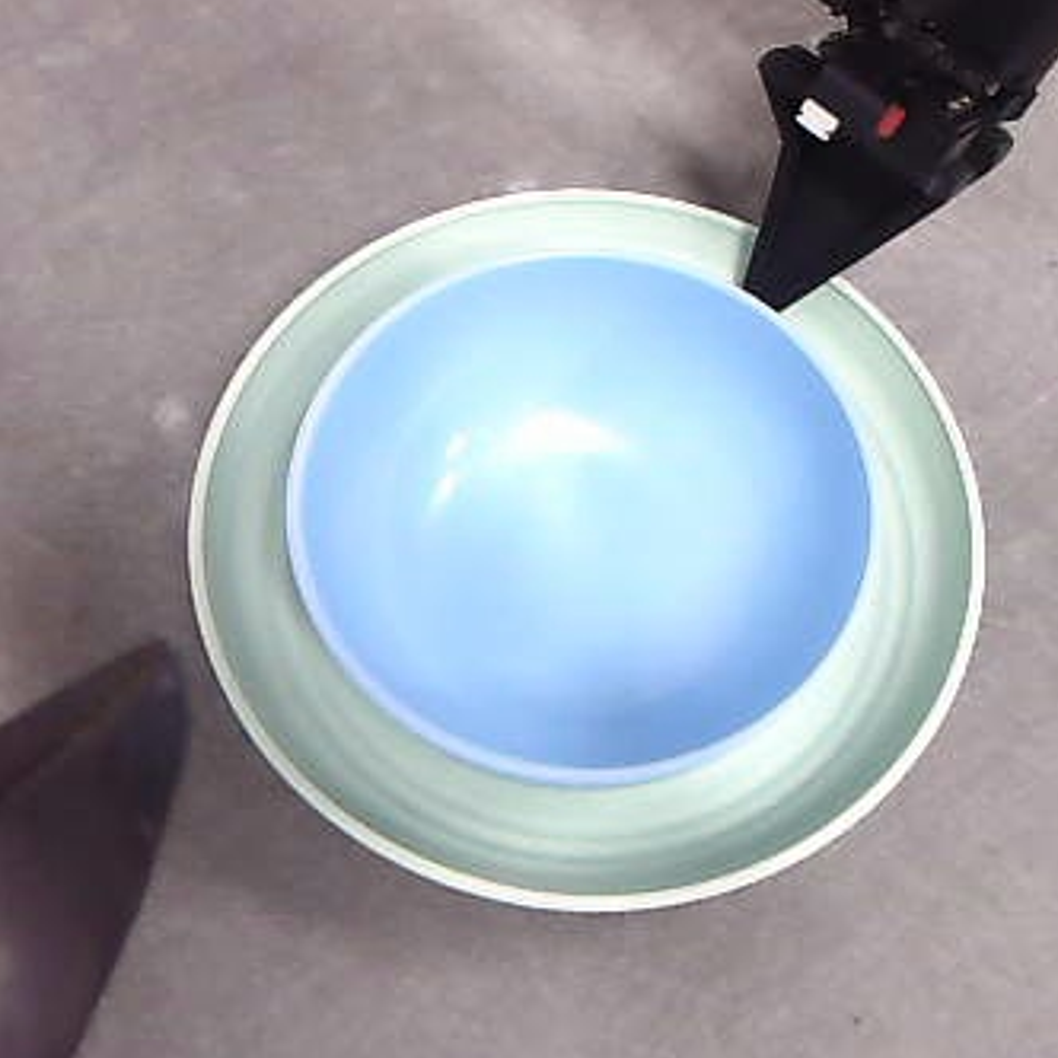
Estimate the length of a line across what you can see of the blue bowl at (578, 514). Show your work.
Actual size ≈ 14.0 cm
Edges: (288, 519), (868, 519)
Size in pixels = 868 − 288 = 580 px
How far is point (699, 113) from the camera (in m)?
0.483
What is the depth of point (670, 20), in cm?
50.5
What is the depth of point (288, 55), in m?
0.470
